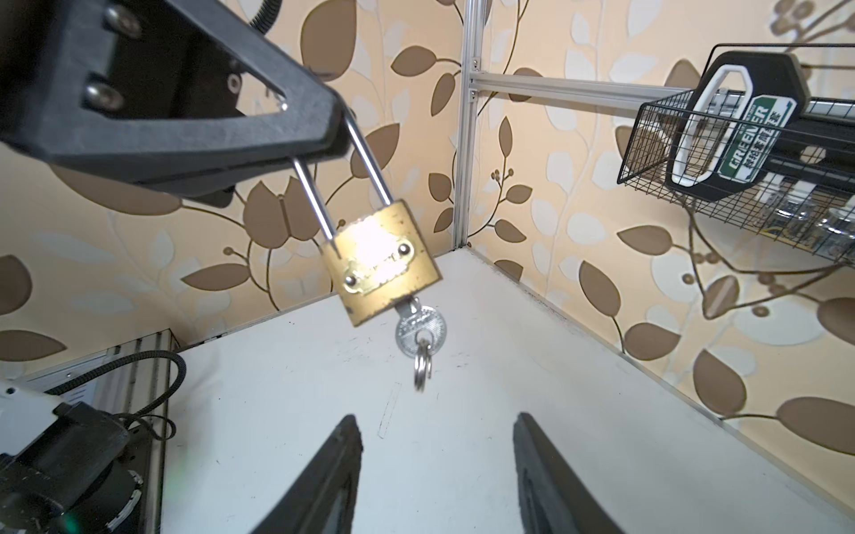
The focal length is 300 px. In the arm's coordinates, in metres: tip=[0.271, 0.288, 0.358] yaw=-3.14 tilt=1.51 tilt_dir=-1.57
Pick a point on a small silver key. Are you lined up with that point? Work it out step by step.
Small silver key: pixel (420, 326)
Spot straight below the gripper: below the picture
Offset right in the picture ≈ -0.006 m
Offset up in the picture ≈ 0.015 m
Picture right, in the arm's axes = (cos(yaw), sin(yaw)) = (cos(-3.14), sin(-3.14)) = (-1.000, -0.002)
Picture up, in the arm's axes = (-sin(yaw), cos(yaw)) = (0.002, -1.000)
Move = offset right × picture right + offset up × picture up = -0.006 × (-1.000, -0.002) + 0.015 × (0.002, -1.000) = (0.006, -0.015) m
Goal = tip + move = (0.271, 0.288) + (0.006, -0.015) = (0.277, 0.273) m
Distance to move = √(0.006² + (-0.015)²) = 0.016 m
Lined up (within 0.02 m)? 0.016 < 0.02, so yes
